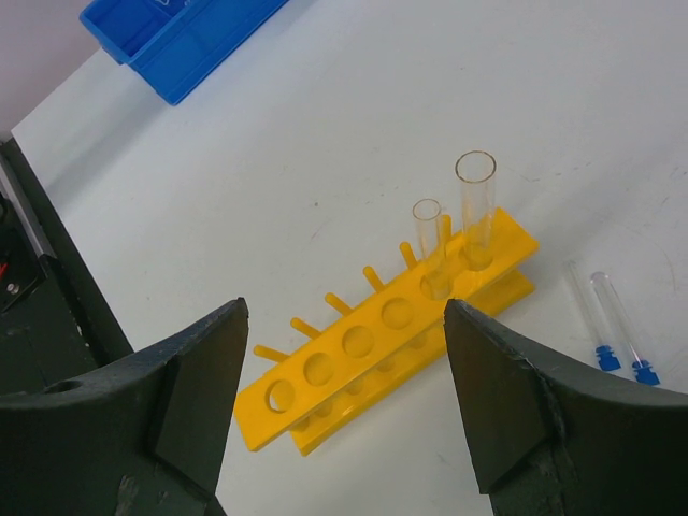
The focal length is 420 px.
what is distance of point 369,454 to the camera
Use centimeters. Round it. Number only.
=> 33
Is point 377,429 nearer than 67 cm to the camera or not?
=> Yes
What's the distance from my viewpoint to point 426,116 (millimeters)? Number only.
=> 448
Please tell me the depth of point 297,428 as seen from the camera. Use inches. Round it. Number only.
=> 13
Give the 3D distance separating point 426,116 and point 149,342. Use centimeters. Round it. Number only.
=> 38
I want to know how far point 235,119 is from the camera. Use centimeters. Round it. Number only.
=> 54
